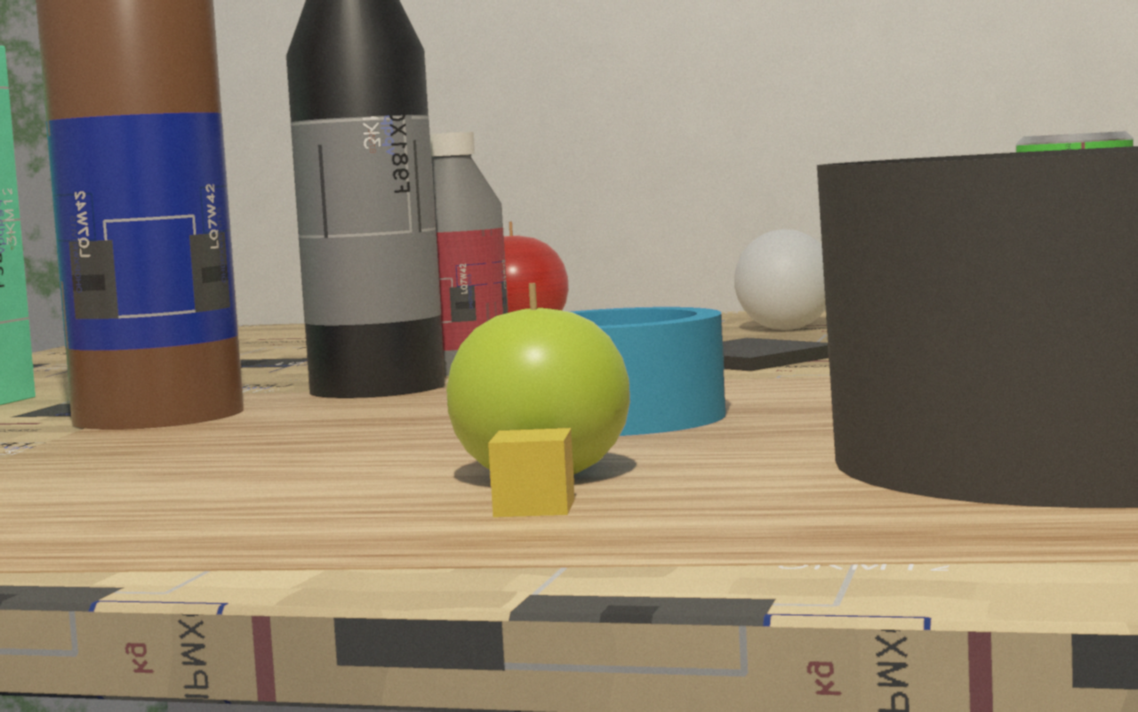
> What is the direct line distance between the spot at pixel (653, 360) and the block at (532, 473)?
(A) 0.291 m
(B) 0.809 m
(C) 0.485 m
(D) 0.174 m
D
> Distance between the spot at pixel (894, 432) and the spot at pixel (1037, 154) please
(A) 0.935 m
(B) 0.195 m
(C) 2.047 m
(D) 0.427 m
B
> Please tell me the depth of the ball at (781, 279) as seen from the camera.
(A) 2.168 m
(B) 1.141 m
B
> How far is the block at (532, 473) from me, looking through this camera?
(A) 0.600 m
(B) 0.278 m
A
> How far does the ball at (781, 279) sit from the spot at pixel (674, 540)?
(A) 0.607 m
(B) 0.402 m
A
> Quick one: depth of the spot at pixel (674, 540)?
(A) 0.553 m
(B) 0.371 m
A
